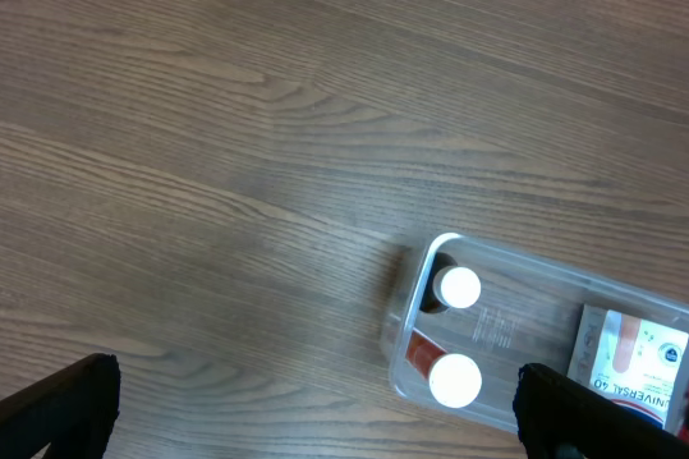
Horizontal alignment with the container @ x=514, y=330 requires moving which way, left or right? right
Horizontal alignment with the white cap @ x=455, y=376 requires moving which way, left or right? right
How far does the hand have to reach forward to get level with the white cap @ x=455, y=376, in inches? 5.0
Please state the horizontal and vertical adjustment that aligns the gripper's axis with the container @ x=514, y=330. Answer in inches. right by 7.8 / down by 7.9
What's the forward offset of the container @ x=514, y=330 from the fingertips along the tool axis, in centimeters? 25.8
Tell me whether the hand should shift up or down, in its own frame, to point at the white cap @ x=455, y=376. down
